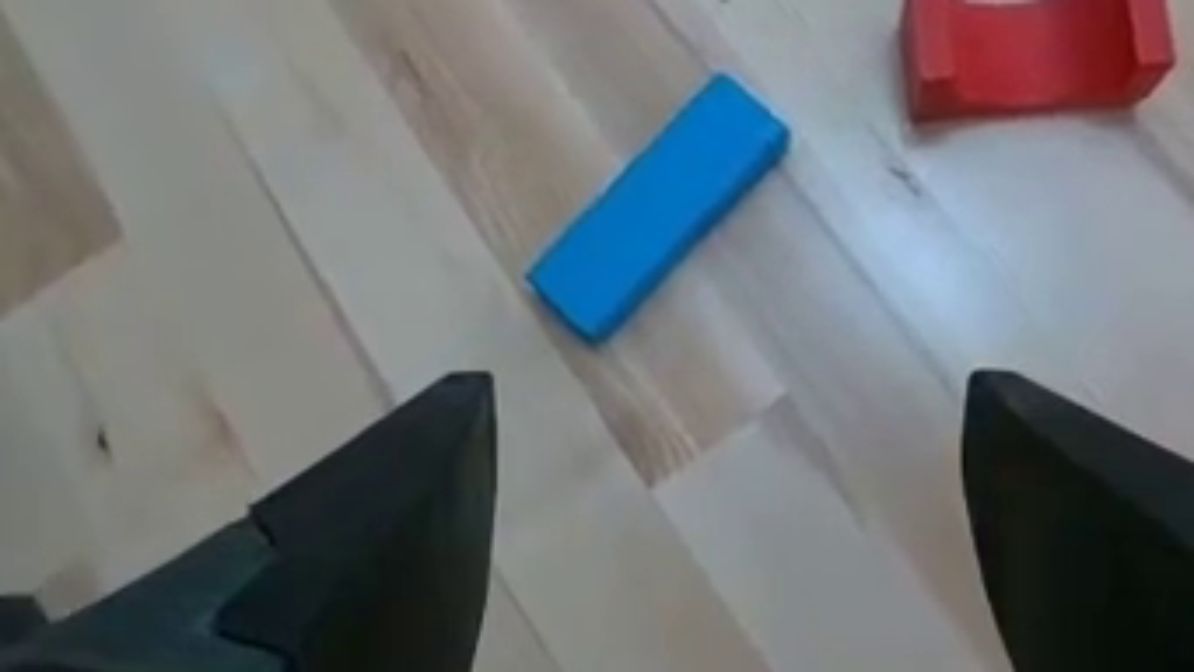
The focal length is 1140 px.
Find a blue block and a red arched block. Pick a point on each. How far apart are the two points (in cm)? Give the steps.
Blue block: pixel (684, 183), depth: about 29.6 cm
Red arched block: pixel (1066, 50), depth: about 29.3 cm
Difference in the image plane: about 10.5 cm
Depth difference = 29.6 - 29.3 = 0.3 cm
Distance = sqrt(difference in the image plane^2 + depth difference^2) = sqrt(10.5^2 + 0.3^2) = 10.5 cm
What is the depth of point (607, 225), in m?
0.296
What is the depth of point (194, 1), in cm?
34.7
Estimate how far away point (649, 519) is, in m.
0.291
